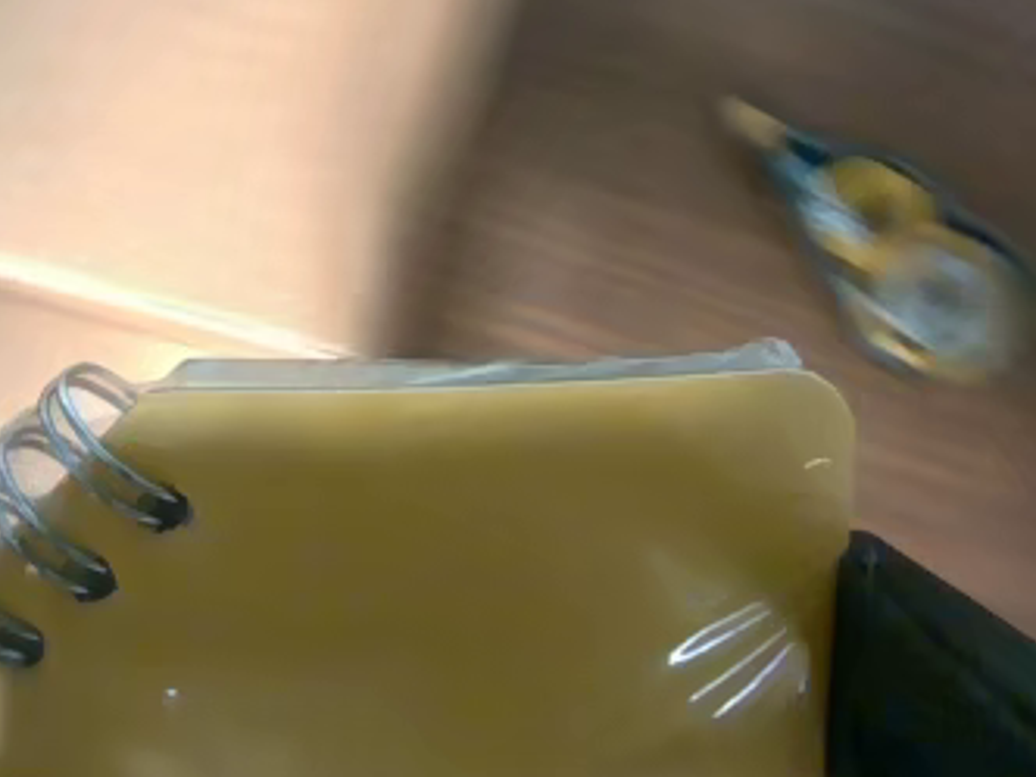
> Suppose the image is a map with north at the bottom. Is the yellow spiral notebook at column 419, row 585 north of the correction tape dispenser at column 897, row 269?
yes
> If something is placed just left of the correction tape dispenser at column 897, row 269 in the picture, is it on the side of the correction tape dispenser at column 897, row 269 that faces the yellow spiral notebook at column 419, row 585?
yes
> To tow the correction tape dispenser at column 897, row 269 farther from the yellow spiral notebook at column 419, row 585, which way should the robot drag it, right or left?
right
